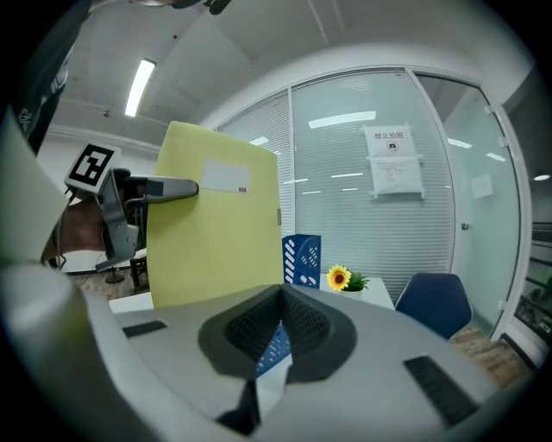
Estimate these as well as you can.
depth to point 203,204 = 18.9 cm
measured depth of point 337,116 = 76.4 cm
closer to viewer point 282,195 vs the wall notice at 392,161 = the wall notice at 392,161
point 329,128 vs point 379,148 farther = point 329,128
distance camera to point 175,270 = 15.2 cm
